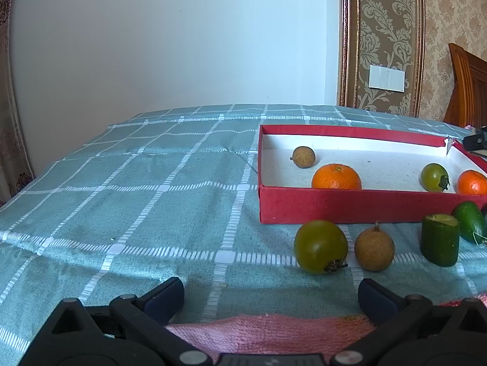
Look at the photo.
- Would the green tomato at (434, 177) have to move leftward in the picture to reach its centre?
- Yes
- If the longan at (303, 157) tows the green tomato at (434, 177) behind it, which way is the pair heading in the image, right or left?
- Left
